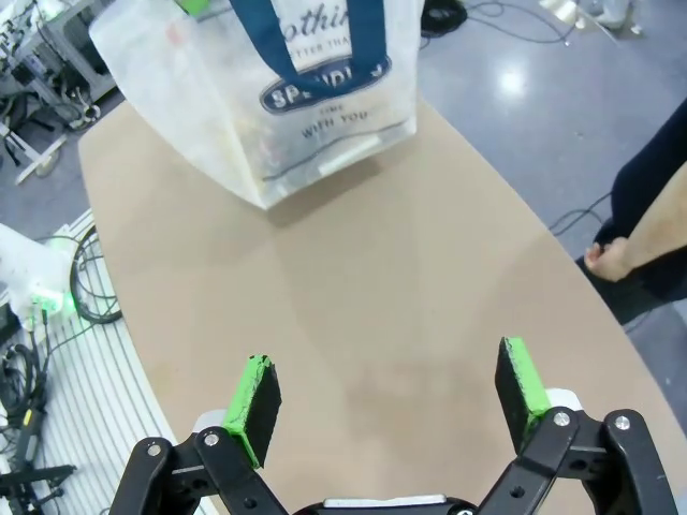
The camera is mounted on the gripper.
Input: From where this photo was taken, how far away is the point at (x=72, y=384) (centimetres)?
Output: Looks like 61.3 cm.
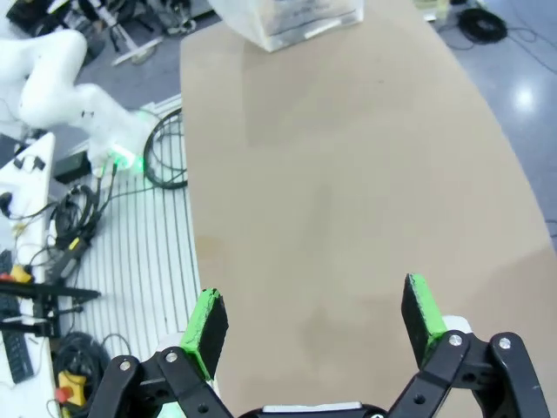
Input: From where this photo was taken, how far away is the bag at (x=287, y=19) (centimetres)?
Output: Looks like 50.5 cm.
